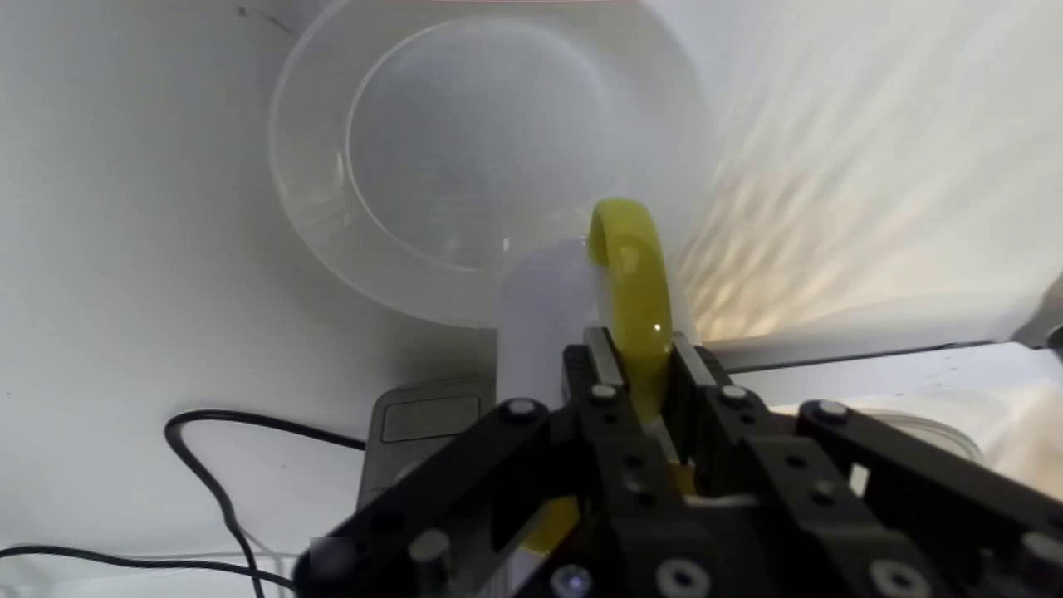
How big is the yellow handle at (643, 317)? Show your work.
Real span ≈ 6.3 cm
Opposite edges: (611, 199), (664, 395)
Span in pixels = √((664 − 611)² + (395 − 199)²) = 203 px
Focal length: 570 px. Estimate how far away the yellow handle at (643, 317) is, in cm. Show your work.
Distance from the camera = focal length × real span ÷ span in pixels = 570 × 6.3 ÷ 203 = 17.7 cm
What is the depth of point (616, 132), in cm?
25.3
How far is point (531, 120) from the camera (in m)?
0.247
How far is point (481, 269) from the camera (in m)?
0.307
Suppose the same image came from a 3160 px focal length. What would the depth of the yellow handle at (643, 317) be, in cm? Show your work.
Distance from the camera = focal length × real span ÷ span in pixels = 3160 × 6.3 ÷ 203 = 98.1 cm
